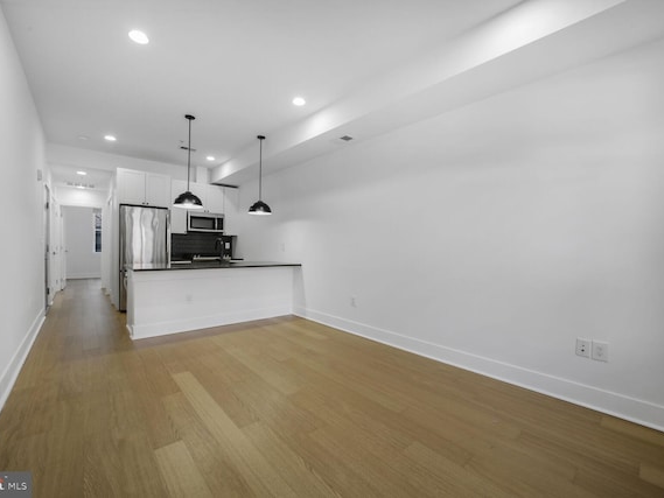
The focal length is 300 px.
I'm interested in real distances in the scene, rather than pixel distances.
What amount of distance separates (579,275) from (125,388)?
3.60 metres

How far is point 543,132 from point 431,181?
102cm

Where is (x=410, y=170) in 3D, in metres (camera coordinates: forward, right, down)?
(3.43, 0.87, -0.88)

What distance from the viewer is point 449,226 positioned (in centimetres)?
309

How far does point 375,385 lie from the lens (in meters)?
2.55

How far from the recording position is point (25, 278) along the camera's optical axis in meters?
2.98

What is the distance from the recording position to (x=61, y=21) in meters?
2.24

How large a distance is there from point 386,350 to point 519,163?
2263mm

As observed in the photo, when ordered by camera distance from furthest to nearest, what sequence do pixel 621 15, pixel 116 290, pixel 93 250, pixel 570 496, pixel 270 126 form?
pixel 93 250 → pixel 116 290 → pixel 270 126 → pixel 621 15 → pixel 570 496

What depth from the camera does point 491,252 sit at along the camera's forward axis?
2.80 meters

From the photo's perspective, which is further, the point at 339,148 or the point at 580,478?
the point at 339,148

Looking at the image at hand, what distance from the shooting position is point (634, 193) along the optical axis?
2133mm

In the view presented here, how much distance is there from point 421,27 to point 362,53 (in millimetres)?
521

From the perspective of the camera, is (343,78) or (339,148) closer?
(343,78)

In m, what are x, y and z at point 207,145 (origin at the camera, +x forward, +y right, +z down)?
(5.00, -2.10, -1.74)

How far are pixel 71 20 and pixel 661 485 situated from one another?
15.3 feet

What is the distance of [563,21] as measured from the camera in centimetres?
193

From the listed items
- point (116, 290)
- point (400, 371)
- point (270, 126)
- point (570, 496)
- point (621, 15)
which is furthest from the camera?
point (116, 290)

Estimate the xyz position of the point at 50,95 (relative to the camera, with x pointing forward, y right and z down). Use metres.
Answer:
(3.34, -3.19, -1.74)

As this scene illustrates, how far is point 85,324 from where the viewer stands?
4.20 m

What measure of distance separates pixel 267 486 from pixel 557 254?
8.39 ft

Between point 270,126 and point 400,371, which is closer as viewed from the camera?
point 400,371

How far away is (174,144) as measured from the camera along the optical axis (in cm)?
498
